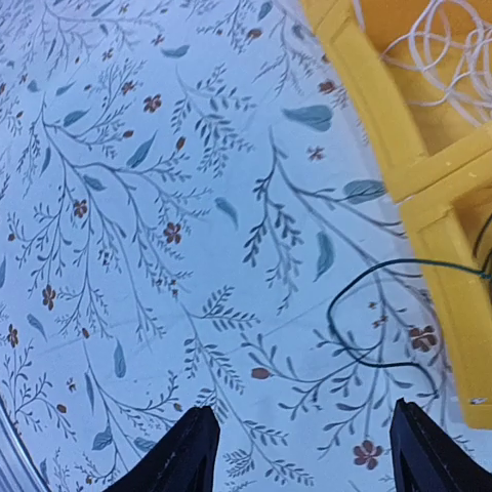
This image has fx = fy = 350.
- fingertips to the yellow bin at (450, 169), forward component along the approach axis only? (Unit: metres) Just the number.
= 0.076
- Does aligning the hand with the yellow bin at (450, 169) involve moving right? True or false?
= True
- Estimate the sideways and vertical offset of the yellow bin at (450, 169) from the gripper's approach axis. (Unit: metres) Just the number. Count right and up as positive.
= (0.064, 0.057)
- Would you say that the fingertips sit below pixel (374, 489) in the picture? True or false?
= False
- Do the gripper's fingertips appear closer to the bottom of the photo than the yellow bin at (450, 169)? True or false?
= True
